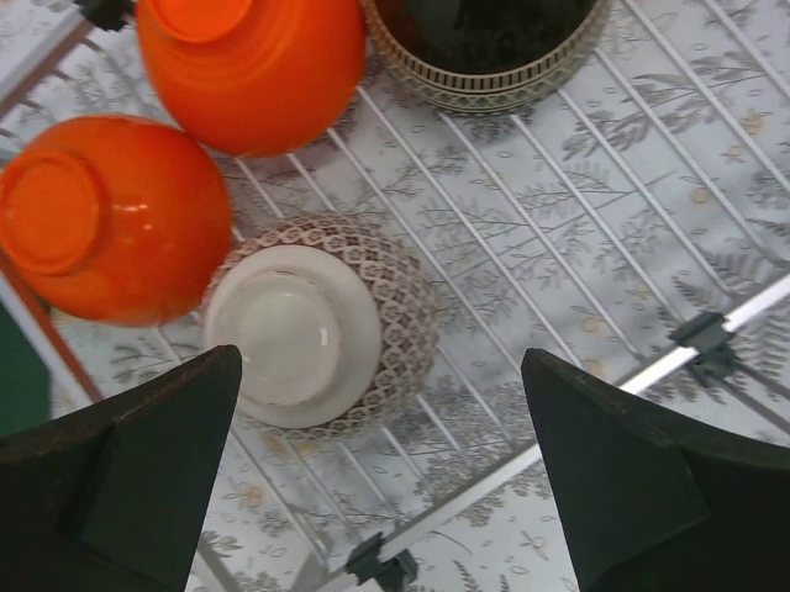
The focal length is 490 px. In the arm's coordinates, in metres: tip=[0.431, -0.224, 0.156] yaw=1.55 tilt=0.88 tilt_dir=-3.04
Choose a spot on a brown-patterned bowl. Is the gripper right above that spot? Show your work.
Brown-patterned bowl: pixel (325, 302)
Spot straight below the gripper: (397, 346)
Offset right in the image ≈ -0.023 m
Offset up in the image ≈ 0.017 m
Image right, in the arm's axes = (cos(yaw), sin(yaw)) = (cos(1.55), sin(1.55)) = (0.021, 1.000)
Image up, in the arm's axes = (-sin(yaw), cos(yaw)) = (-1.000, 0.021)
Move = offset right × image right + offset up × image up = -0.023 × (0.021, 1.000) + 0.017 × (-1.000, 0.021) = (-0.017, -0.023) m
Goal = tip + move = (0.431, -0.224) + (-0.017, -0.023) = (0.414, -0.247) m
Length of the move = √((-0.017)² + (-0.023)²) = 0.029 m
Lined up (within 0.02 m)? 0.029 ≥ 0.02, so no
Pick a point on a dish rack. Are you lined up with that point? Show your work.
Dish rack: pixel (383, 549)
Spot straight below the gripper: (397, 346)
Offset right in the image ≈ -0.009 m
Offset up in the image ≈ -0.096 m
Image right, in the arm's axes = (cos(yaw), sin(yaw)) = (cos(1.55), sin(1.55)) = (0.021, 1.000)
Image up, in the arm's axes = (-sin(yaw), cos(yaw)) = (-1.000, 0.021)
Move = offset right × image right + offset up × image up = -0.009 × (0.021, 1.000) + (-0.096) × (-1.000, 0.021) = (0.096, -0.011) m
Goal = tip + move = (0.431, -0.224) + (0.096, -0.011) = (0.527, -0.235) m
Length of the move = √(0.096² + (-0.011)²) = 0.097 m
Lined up (within 0.02 m)? 0.097 ≥ 0.02, so no
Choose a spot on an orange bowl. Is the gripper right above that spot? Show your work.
Orange bowl: pixel (116, 209)
Spot straight below the gripper: (397, 346)
Offset right in the image ≈ -0.117 m
Offset up in the image ≈ 0.055 m
Image right, in the arm's axes = (cos(yaw), sin(yaw)) = (cos(1.55), sin(1.55)) = (0.021, 1.000)
Image up, in the arm's axes = (-sin(yaw), cos(yaw)) = (-1.000, 0.021)
Move = offset right × image right + offset up × image up = -0.117 × (0.021, 1.000) + 0.055 × (-1.000, 0.021) = (-0.057, -0.116) m
Goal = tip + move = (0.431, -0.224) + (-0.057, -0.116) = (0.374, -0.340) m
Length of the move = √((-0.057)² + (-0.116)²) = 0.129 m
Lined up (within 0.02 m)? 0.129 ≥ 0.02, so no
